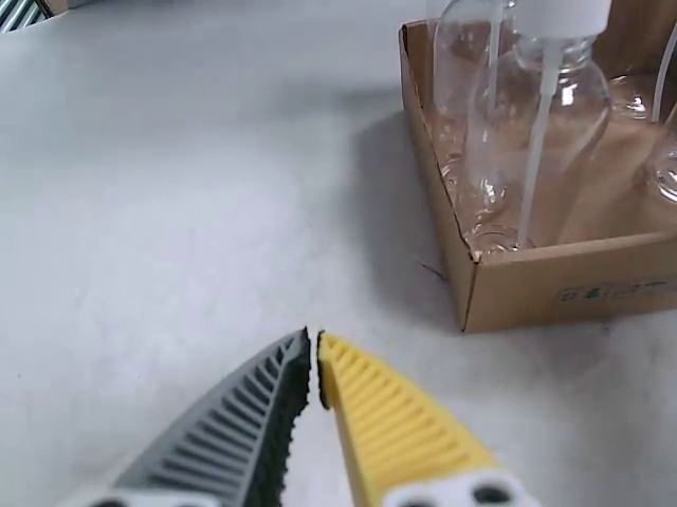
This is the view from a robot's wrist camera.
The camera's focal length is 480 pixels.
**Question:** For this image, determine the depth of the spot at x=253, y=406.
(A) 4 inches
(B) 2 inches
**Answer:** A

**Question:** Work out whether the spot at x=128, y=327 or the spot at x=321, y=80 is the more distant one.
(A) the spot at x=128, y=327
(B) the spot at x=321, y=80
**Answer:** B

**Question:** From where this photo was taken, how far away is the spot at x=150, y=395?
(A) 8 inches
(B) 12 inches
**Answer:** A

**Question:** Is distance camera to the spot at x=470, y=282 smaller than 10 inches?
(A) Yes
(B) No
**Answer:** A

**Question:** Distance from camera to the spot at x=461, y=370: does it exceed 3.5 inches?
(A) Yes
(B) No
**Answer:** A

